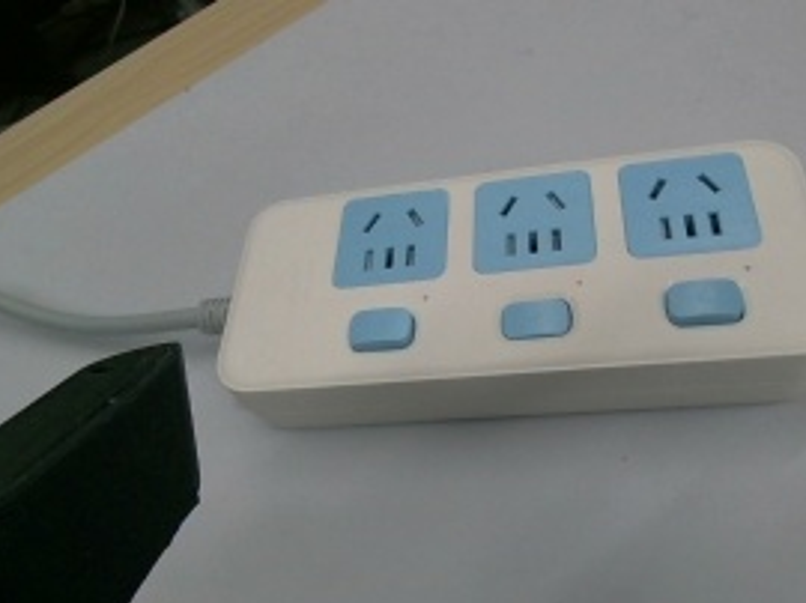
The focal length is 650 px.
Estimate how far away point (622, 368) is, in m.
0.160
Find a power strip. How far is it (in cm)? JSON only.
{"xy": [610, 285], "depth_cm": 16.9}
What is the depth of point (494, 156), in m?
0.242
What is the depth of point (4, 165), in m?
0.344
